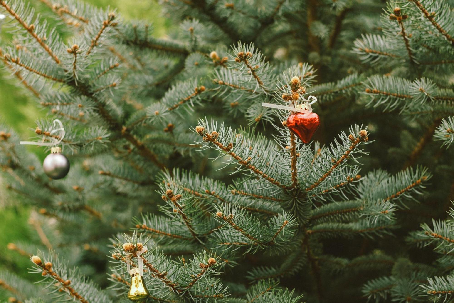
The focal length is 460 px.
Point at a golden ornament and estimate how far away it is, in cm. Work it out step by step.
Pixel: (137, 287)
Opposite edges: (134, 268), (139, 301)
Apparent size = sqrt((139 - 134)^2 + (301 - 268)^2) = 33 px
Actual size ≈ 4.1 cm
Depth = focal length * actual size / apparent size = 460 * 4.1 / 33 = 57.2 cm
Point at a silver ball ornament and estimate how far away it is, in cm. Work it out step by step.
Pixel: (55, 165)
Opposite edges: (52, 148), (58, 179)
Apparent size = sqrt((58 - 52)^2 + (179 - 148)^2) = 32 px
Actual size ≈ 5.0 cm
Depth = focal length * actual size / apparent size = 460 * 5.0 / 32 = 71.9 cm
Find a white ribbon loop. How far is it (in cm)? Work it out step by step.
Pixel: (293, 108)
Opposite edges: (261, 105), (316, 101)
Apparent size = sqrt((316 - 261)^2 + (105 - 101)^2) = 55 px
Actual size ≈ 6.9 cm
Depth = focal length * actual size / apparent size = 460 * 6.9 / 55 = 57.7 cm
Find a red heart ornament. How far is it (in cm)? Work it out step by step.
Pixel: (303, 125)
Opposite edges: (287, 122), (317, 128)
Apparent size = sqrt((317 - 287)^2 + (128 - 122)^2) = 31 px
Actual size ≈ 3.8 cm
Depth = focal length * actual size / apparent size = 460 * 3.8 / 31 = 56.4 cm
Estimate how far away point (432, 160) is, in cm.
85.7
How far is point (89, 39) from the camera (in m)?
0.720
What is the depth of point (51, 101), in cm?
73.9
